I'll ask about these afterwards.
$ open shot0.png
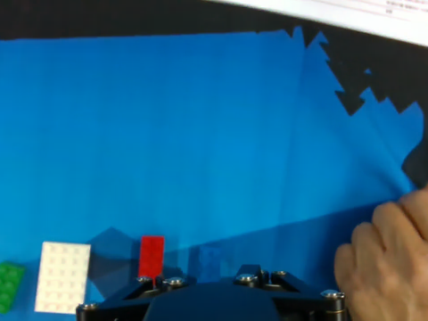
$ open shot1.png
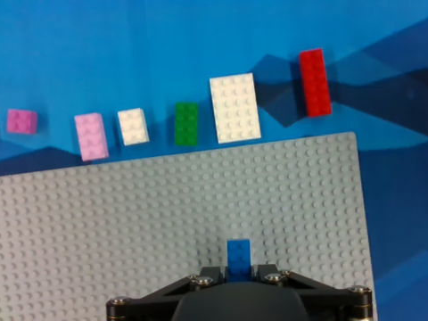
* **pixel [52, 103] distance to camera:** 27cm
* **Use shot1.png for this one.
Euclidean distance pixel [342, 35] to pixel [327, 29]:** 1cm
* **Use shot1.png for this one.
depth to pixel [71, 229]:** 27cm
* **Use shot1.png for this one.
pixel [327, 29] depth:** 26cm
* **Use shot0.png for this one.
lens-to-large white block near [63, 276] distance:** 28cm
